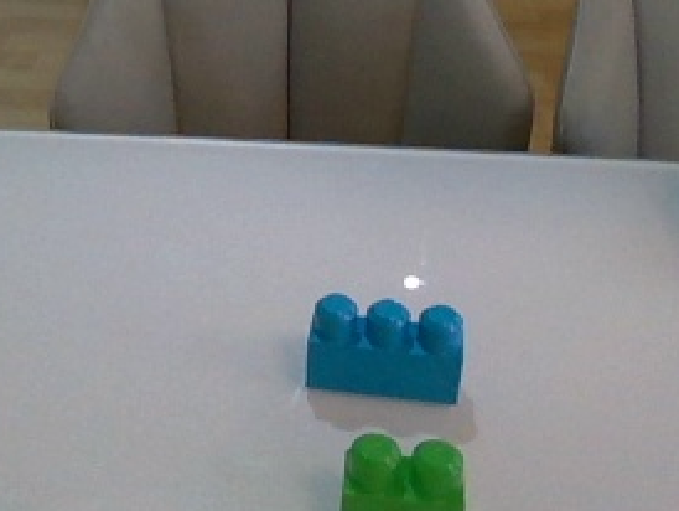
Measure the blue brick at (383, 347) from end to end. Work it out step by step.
True span ≈ 9.1 cm
Opposite edges: (311, 339), (461, 357)
Apparent span = sqrt((461 - 311)^2 + (357 - 339)^2) = 151 px
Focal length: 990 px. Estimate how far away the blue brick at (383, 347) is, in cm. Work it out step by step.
Distance = focal length * true span / apparent span = 990 * 9.1 / 151 = 59.7 cm
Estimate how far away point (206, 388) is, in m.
0.628
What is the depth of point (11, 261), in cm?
75.1
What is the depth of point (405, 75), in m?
1.005
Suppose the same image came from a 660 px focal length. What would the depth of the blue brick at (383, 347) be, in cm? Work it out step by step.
Distance = focal length * true span / apparent span = 660 * 9.1 / 151 = 39.8 cm
